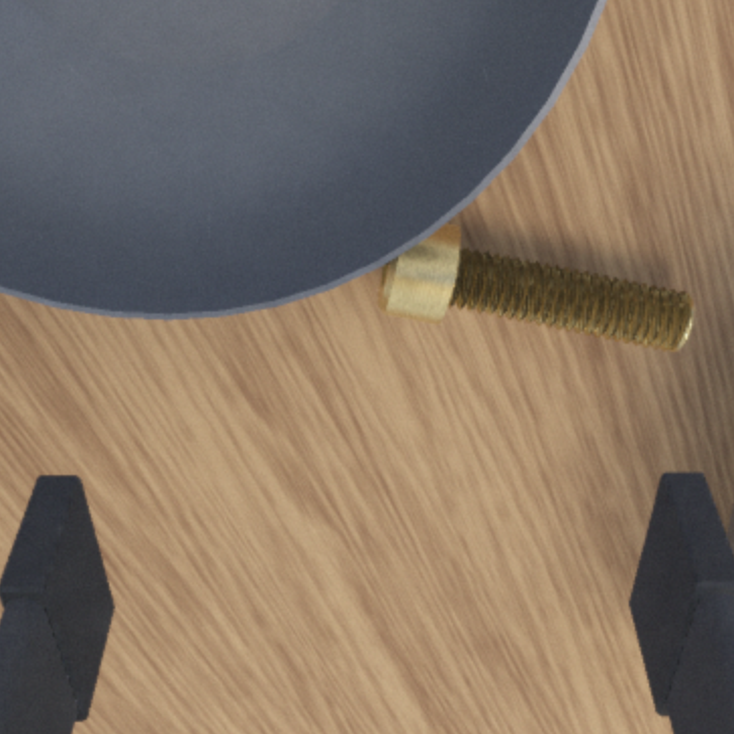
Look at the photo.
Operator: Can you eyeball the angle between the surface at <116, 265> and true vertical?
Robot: approximately 14 deg
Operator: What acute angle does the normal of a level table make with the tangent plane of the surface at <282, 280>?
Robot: approximately 4 deg
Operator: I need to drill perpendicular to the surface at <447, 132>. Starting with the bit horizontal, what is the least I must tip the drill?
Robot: approximately 28 deg
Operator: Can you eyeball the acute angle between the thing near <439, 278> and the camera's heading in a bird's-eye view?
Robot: approximately 82 deg
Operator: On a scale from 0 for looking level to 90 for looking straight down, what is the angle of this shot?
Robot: approximately 58 deg
